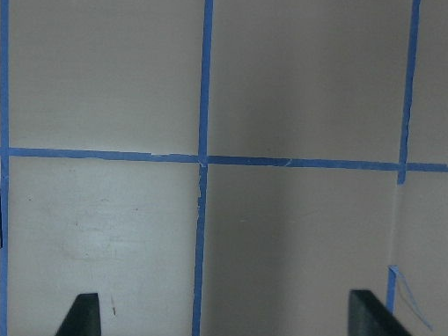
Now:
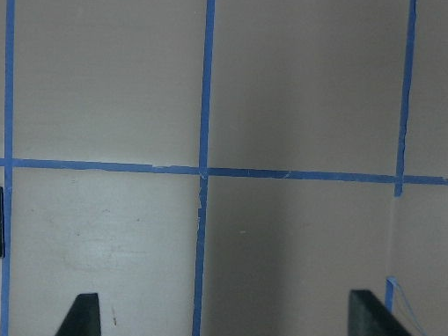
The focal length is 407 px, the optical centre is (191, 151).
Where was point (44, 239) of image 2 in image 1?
[42, 229]
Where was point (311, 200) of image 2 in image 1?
[312, 189]
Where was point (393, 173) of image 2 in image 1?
[396, 161]
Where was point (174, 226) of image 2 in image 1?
[174, 215]
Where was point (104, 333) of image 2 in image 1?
[103, 324]
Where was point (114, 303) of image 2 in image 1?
[114, 293]
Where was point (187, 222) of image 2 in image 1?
[187, 211]
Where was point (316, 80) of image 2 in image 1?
[317, 66]
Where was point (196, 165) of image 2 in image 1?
[196, 153]
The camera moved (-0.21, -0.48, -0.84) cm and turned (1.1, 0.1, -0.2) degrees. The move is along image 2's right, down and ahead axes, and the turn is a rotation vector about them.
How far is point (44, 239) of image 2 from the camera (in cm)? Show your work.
Same point in image 1: (42, 229)
Lens distortion: small
Corrected for the turn = (42, 229) rotated by (-1.1, -0.1, 0.2) degrees = (40, 237)
Shift in x = 40 - 44 = -4 px, too small to triangulate
Estimated depth: about 50.7 cm
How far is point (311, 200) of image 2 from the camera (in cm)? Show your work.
Same point in image 1: (312, 189)
Lens distortion: small
Corrected for the turn = (312, 189) rotated by (-1.1, -0.1, 0.2) degrees = (311, 197)
Shift in y = 197 - 200 = -3 px, too small to triangulate
Estimated depth: about 50.6 cm
